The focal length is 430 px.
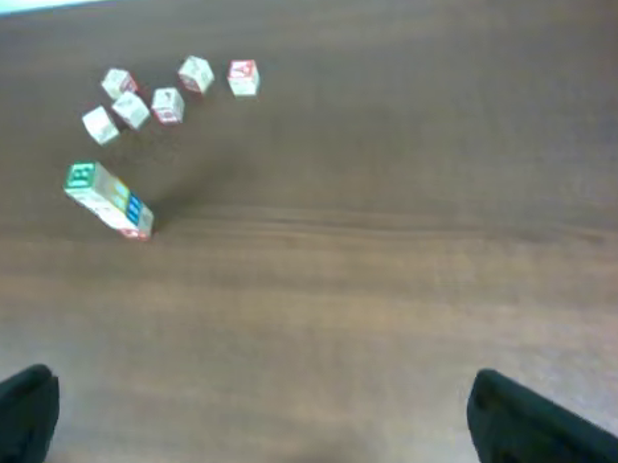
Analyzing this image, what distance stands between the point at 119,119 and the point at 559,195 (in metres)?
0.53

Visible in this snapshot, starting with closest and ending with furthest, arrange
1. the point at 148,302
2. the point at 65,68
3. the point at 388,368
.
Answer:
the point at 388,368 < the point at 148,302 < the point at 65,68

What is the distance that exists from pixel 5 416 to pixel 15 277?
516 mm

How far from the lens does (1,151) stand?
57.0 cm

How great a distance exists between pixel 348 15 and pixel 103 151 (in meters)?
0.38

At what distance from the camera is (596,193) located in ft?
1.47

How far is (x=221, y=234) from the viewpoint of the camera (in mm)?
477

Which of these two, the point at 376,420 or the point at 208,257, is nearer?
the point at 376,420

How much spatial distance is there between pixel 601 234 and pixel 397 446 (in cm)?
27.3

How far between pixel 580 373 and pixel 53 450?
495 millimetres

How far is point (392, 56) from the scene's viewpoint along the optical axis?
547mm

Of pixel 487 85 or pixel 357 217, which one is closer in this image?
pixel 357 217

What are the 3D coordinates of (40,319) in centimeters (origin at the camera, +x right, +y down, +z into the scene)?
(-31.0, 10.2, 46.1)

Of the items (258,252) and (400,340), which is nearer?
(400,340)

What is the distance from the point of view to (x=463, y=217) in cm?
45.3

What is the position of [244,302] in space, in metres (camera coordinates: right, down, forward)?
(-0.069, 0.074, 0.443)

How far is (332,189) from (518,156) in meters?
0.19

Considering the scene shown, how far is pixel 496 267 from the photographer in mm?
430

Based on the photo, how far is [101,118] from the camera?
1.734ft

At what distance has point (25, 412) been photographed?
7.7cm

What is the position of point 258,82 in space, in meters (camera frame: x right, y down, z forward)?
(-0.067, -0.195, 0.557)

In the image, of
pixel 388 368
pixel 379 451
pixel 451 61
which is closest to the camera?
pixel 379 451

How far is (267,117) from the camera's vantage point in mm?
534
